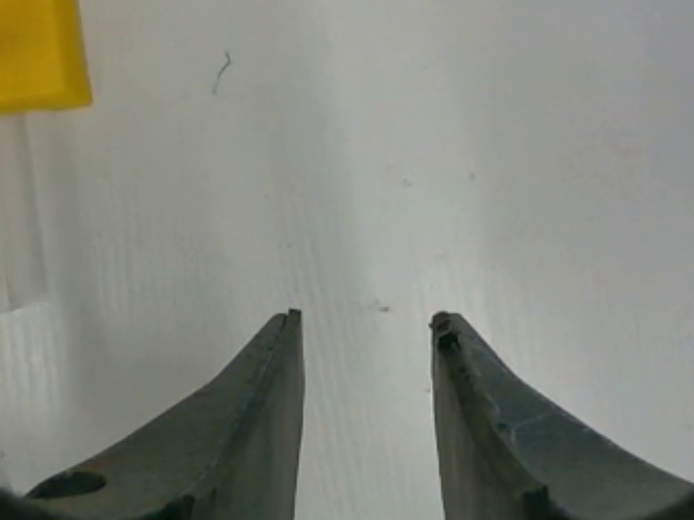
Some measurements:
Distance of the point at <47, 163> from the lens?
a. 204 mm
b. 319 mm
b. 319 mm
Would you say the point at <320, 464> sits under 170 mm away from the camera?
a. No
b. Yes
a. No
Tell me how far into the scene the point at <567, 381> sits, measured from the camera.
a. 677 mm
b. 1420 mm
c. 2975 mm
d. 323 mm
d. 323 mm
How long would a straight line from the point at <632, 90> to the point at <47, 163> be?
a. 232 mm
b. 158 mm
a. 232 mm
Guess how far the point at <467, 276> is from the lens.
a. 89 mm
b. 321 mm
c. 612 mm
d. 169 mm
b. 321 mm
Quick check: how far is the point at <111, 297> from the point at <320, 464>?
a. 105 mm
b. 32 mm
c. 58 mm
a. 105 mm
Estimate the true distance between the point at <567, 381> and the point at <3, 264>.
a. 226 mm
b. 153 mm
a. 226 mm
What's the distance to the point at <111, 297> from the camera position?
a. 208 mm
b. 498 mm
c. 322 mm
c. 322 mm
